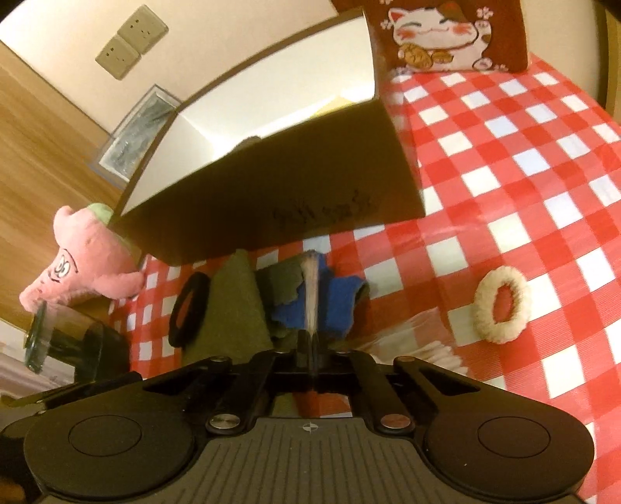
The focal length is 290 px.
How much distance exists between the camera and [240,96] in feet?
1.252

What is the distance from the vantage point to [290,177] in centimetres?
20.0

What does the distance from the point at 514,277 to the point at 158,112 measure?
63.4 cm

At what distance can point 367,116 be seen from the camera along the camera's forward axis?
0.145 meters

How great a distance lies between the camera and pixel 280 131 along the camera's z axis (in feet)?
0.537

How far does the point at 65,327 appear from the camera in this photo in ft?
0.928

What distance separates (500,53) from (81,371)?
670 millimetres

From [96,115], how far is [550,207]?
2.795 ft

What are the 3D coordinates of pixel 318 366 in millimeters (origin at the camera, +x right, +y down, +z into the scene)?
(3, 33, 94)

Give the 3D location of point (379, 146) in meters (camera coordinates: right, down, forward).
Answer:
(0.043, -0.075, 0.164)

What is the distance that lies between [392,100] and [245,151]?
0.112 meters

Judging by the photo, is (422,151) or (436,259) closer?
(436,259)

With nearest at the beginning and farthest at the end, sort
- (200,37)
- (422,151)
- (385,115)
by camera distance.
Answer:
(385,115) → (422,151) → (200,37)

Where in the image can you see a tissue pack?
[337,307]

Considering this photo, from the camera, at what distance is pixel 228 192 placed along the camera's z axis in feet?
0.724

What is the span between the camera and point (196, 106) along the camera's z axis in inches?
15.68

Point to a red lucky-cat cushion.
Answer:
(446, 35)

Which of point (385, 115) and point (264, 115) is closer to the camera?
point (385, 115)

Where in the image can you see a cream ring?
[500, 306]

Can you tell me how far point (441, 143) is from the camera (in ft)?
0.810
